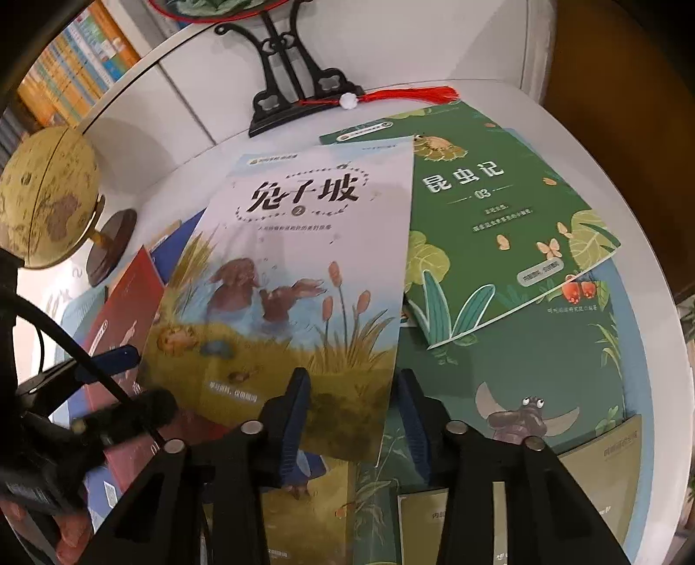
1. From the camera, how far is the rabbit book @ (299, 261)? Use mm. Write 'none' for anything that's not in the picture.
roughly 152 millimetres
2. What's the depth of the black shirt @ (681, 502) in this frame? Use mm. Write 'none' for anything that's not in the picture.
none
